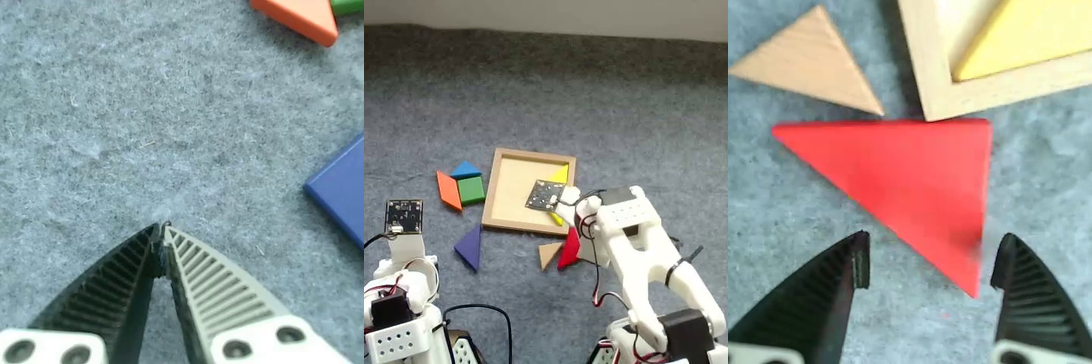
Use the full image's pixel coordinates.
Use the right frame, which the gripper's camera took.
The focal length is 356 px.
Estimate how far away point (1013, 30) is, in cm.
9.5
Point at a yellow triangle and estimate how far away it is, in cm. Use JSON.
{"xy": [1059, 25], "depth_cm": 9.4}
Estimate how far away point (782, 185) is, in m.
0.129
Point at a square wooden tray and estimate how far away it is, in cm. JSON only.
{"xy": [1028, 82], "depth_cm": 10.2}
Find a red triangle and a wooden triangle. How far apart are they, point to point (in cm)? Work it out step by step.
Red triangle: pixel (909, 175), depth ~ 11.7 cm
Wooden triangle: pixel (810, 63), depth ~ 10.2 cm
Difference across the image ~ 4.3 cm
Depth difference = 11.7 - 10.2 = 1.5 cm
Total distance = sqrt(difference across the image**2 + depth difference**2) = sqrt(4.3**2 + 1.5**2) = 4.6 cm
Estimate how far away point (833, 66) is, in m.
0.102
